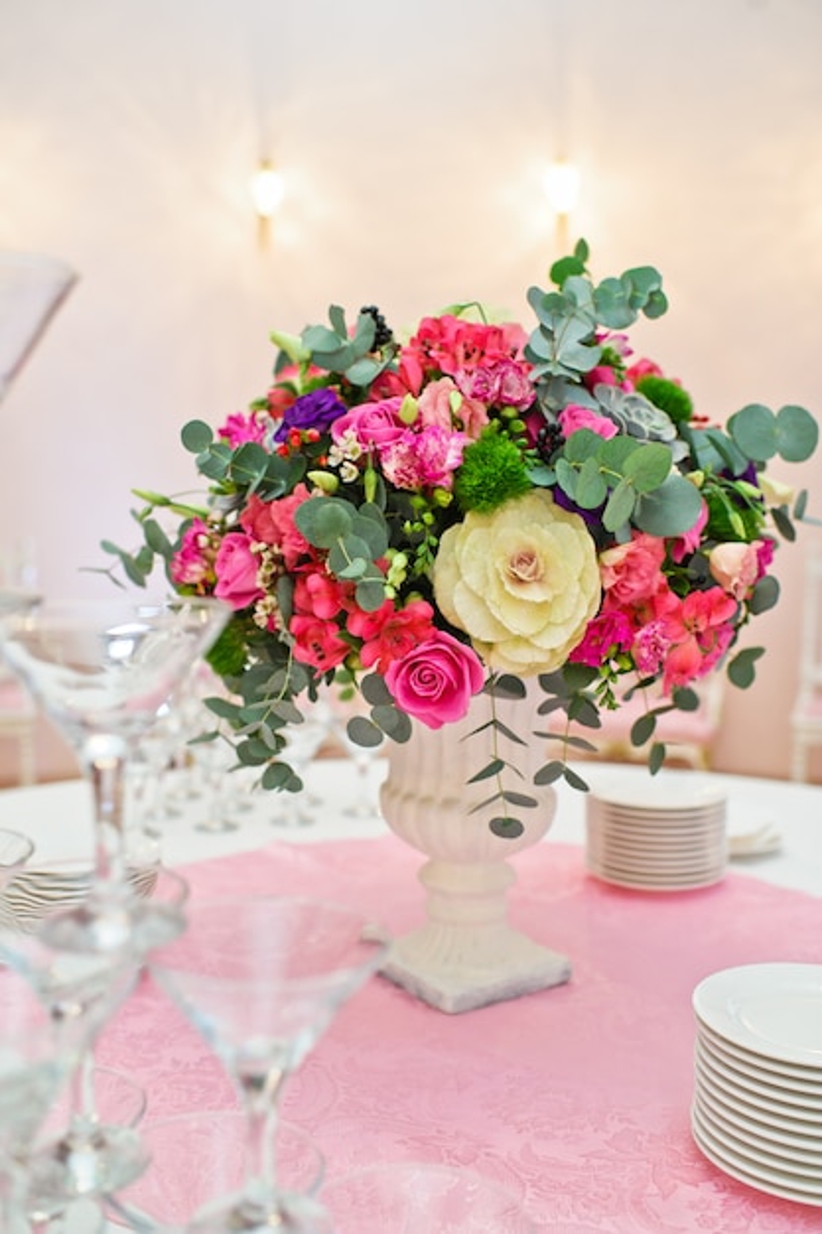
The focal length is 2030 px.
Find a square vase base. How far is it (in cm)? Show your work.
Position in the image: (476, 978)
Edges: (383, 974), (570, 974)
Size in pixels = 570 − 383 = 187 px
Real size ≈ 16.5 cm
Depth = focal length × real size / size in pixels = 2030 × 16.5 / 187 = 179.1 cm
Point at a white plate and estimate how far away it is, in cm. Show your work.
Position in the image: (653, 882)
Edges: (590, 872), (718, 882)
Size in pixels = √((718 − 590)² + (882 − 872)²) = 128 px
Real size ≈ 13.4 cm
Depth = focal length × real size / size in pixels = 2030 × 13.4 / 128 = 212.5 cm
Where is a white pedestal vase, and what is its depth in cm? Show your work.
Position in the image: (468, 860)
Edges: (468, 1010), (476, 698)
Size in pixels = √((476 − 468)² + (1010 − 698)²) = 312 px
Real size ≈ 27.7 cm
Depth = focal length × real size / size in pixels = 2030 × 27.7 / 312 = 180.2 cm
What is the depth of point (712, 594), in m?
1.71
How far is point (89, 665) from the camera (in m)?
1.27
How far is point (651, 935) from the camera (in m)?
1.98
